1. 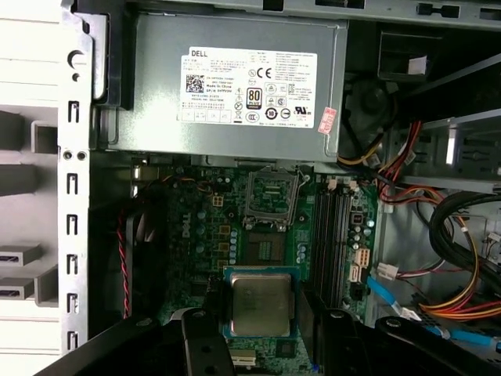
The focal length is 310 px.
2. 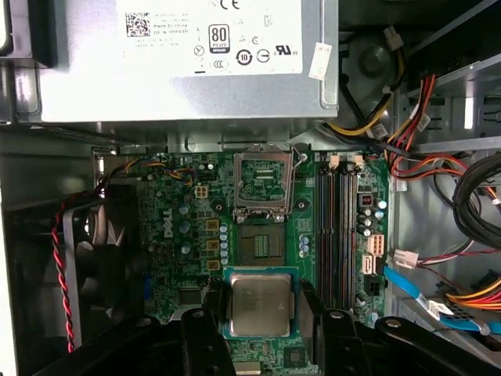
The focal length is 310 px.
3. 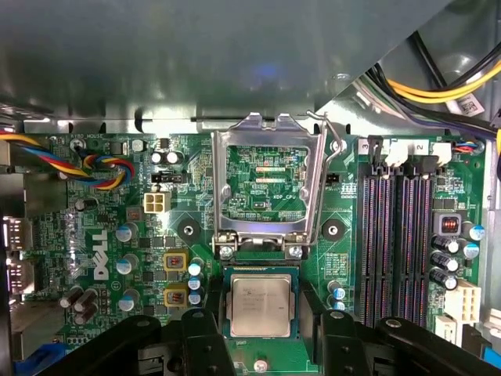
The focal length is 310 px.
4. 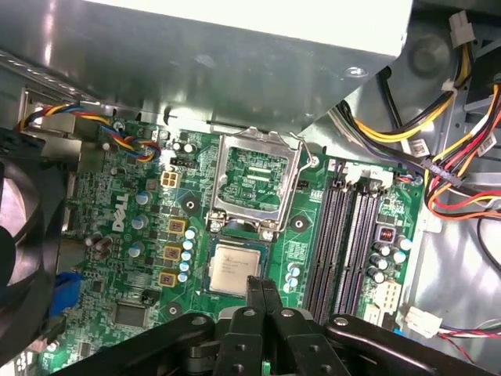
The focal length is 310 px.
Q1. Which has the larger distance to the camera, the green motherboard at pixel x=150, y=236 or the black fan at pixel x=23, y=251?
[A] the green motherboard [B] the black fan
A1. A

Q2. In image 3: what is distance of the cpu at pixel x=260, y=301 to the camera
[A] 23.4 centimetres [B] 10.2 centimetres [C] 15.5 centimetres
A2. C

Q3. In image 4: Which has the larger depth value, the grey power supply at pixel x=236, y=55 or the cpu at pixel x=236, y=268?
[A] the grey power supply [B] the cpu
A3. B

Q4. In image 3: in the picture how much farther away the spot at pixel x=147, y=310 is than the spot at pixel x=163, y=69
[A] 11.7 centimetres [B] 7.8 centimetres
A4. B

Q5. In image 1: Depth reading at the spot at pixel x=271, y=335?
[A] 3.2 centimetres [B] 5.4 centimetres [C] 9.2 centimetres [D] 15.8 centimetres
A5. D

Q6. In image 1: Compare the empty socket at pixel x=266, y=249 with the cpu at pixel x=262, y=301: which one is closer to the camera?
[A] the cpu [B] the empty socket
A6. A

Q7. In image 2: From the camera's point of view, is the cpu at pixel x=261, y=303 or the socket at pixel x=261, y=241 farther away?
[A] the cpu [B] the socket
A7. B

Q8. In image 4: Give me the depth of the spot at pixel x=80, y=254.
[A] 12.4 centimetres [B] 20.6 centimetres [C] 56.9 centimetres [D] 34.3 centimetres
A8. B

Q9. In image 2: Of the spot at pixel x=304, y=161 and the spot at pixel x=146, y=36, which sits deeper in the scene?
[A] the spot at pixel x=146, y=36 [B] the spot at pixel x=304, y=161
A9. B

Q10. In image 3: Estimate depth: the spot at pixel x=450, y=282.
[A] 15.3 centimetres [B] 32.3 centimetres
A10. A

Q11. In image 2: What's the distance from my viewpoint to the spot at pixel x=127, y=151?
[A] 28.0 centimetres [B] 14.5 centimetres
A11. A

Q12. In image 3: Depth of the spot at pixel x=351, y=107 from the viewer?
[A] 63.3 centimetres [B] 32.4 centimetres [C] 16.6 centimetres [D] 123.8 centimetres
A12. C

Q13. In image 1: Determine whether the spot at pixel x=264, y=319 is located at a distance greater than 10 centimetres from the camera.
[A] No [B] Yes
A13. B

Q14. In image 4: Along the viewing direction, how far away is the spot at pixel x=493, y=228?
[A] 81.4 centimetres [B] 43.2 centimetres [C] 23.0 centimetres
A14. C

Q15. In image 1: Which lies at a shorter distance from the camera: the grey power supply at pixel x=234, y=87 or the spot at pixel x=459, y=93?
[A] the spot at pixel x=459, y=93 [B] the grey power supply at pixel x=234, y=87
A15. B

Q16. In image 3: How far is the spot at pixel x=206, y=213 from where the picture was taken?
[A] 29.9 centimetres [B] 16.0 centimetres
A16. B

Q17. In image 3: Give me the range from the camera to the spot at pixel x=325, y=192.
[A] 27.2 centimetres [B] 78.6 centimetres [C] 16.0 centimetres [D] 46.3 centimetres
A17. C

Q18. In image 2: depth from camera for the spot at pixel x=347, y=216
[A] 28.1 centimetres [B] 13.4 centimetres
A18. A

